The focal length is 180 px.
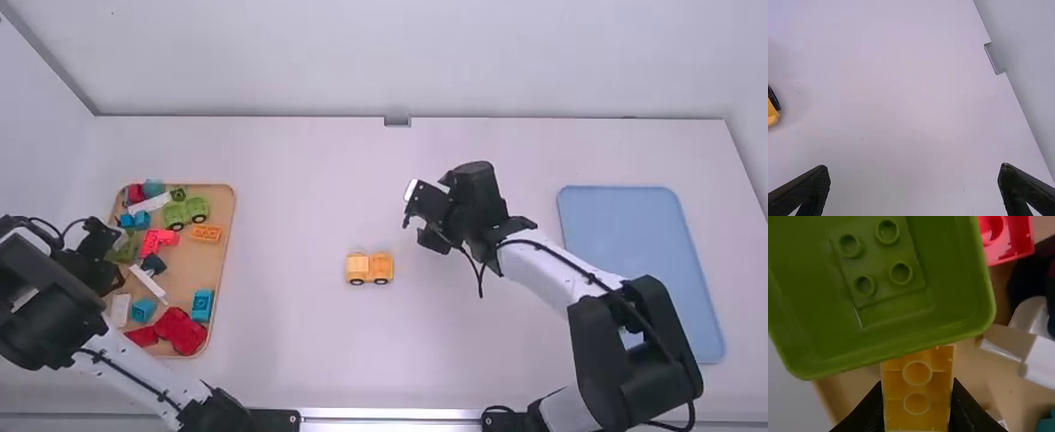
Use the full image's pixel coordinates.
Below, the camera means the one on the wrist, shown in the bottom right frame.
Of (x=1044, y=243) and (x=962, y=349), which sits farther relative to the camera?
(x=962, y=349)

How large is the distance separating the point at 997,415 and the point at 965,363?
3.8 cm

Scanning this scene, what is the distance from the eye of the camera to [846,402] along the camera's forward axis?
0.12m

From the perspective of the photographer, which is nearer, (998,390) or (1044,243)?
(1044,243)

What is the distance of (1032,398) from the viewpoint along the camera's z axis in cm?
10.9

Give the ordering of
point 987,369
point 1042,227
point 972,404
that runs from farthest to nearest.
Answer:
point 987,369 > point 1042,227 > point 972,404

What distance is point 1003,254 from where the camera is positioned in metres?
0.08

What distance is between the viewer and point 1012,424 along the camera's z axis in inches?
4.51

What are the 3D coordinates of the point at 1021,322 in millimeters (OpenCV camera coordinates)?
(47, -1, 77)

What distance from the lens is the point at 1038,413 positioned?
0.11m

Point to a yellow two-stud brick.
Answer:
(918, 393)

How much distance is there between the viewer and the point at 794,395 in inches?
4.76

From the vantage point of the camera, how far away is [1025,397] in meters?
0.11

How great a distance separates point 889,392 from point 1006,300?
0.08 meters

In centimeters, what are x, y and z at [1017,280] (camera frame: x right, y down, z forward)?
(5.2, -2.3, 8.8)

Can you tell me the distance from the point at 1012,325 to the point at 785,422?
0.16 meters

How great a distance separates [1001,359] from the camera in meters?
0.10

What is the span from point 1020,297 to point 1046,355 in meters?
0.04
